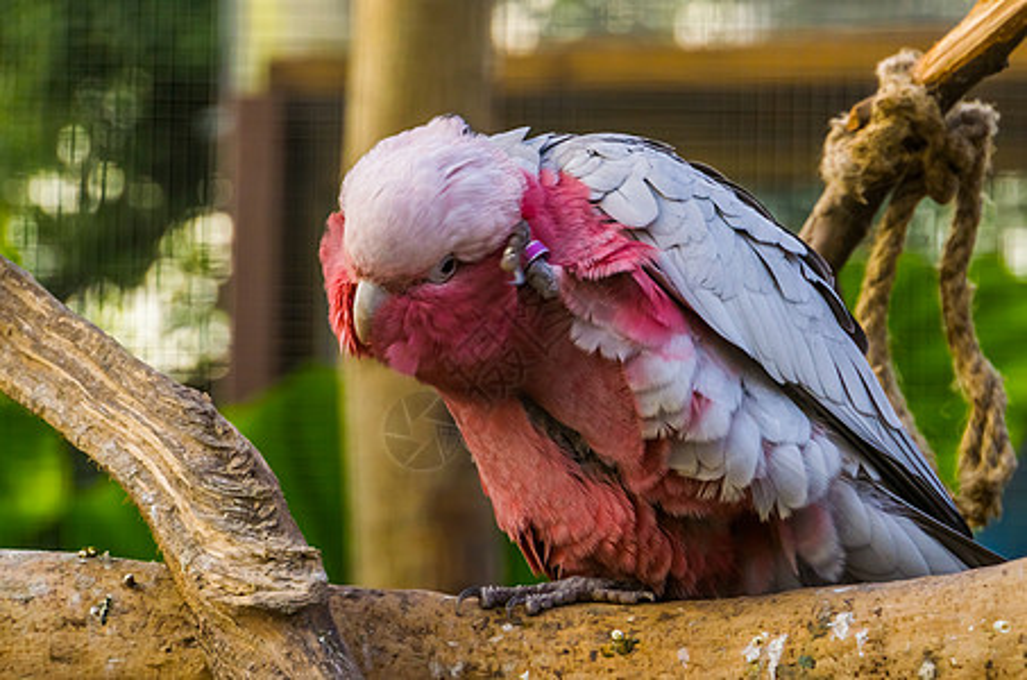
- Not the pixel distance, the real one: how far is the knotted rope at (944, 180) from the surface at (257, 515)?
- 12.3 inches.
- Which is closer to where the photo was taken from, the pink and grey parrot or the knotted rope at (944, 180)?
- The pink and grey parrot.
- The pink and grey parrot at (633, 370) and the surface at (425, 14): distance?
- 15.2 inches.
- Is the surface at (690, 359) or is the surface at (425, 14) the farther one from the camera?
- The surface at (425, 14).
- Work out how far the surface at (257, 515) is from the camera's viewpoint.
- 23.1 inches.
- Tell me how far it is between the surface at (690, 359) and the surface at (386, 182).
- 4.6 inches.
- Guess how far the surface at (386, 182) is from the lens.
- 23.3 inches.
